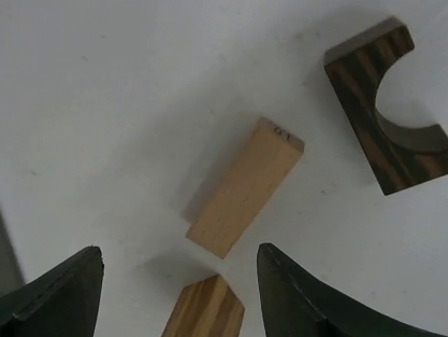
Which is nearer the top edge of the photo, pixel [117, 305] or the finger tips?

The finger tips are closer to the top edge than pixel [117, 305].

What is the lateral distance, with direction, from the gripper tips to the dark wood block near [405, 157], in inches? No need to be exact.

Around 3 in right.

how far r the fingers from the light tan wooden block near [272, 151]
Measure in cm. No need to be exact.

roughly 7 cm

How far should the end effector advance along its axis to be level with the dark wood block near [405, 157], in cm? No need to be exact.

Around 3 cm to go.

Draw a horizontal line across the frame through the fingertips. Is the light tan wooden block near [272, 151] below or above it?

In the frame, the light tan wooden block near [272, 151] is above the fingertips.

